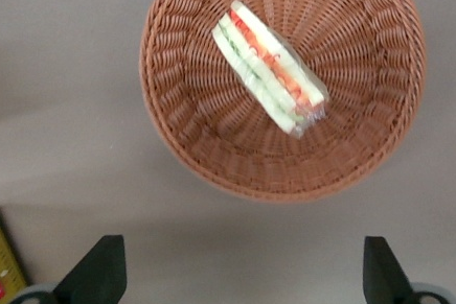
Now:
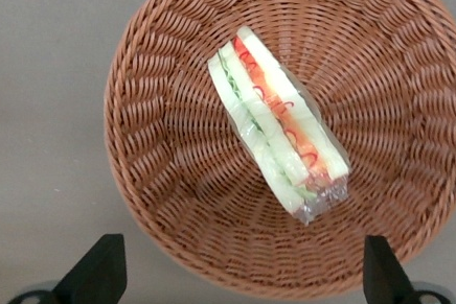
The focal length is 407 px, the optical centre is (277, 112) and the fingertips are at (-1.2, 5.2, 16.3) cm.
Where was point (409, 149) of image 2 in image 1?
[377, 77]
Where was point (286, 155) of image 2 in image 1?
[279, 93]
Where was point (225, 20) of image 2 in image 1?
out of view
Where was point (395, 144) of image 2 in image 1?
[366, 75]
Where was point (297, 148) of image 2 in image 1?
[286, 87]
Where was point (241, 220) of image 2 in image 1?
[255, 150]
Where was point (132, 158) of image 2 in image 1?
[167, 113]
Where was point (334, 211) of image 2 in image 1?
[324, 130]
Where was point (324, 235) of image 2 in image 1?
[321, 152]
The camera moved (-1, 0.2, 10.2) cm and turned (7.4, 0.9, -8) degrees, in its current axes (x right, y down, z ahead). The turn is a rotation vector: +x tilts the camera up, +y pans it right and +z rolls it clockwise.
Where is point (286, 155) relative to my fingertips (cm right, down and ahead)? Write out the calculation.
In image 1: (279, 93)
Lens distortion: small
With the camera's turn undone = (279, 93) rotated by (-7.4, -0.9, 8) degrees = (272, 146)
Disparity in x = 272 - 286 = -14 px
Pixels from centre = 272 - 277 = -5 px
Depth = (focal length × move right - pixels from centre × move ahead) / disparity = (407 × (-1) - (-5) × 10.2) / (-14) = (-407 - (-51)) / (-14) = -356 / (-14) = 25.4 cm
Right of the camera = (x - centre x) × depth / focal length = (286 - 277) × 25.4 / 407 = 0.6 cm
Down from the camera = (y - centre y) × depth / focal length = (155 - 112) × 25.4 / 407 = 2.7 cm
From the fingertips = (right, down, depth) - fingertips = (0.6, 2.7, 25.4) - (-1.2, 5.2, 16.3) = (1.8, -2.5, 9.1) cm
Would closing now pinch that exact spot? no
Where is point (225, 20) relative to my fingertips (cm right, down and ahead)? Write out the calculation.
In image 1: out of view, so can't triangulate
Estimated depth ≈ 34.1 cm
Right of the camera = (x - centre x) × depth / focal length = (225 - 277) × 34.1 / 407 = -4.4 cm
Down from the camera = (y - centre y) × depth / focal length = (20 - 112) × 34.1 / 407 = -7.7 cm
From the fingertips = (right, down, depth) - fingertips = (-4.4, -7.7, 34.1) - (-1.2, 5.2, 16.3) = (-3.2, -12.9, 17.8) cm
Would closing now pinch that exact spot? no
